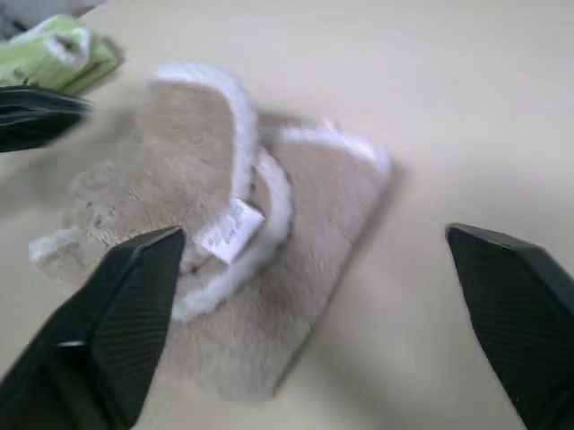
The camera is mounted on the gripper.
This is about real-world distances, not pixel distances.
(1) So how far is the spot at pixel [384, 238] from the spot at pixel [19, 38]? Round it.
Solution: Approx. 18 in.
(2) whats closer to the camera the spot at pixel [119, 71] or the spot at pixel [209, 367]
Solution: The spot at pixel [209, 367].
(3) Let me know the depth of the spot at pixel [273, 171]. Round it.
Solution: Approx. 6 in.
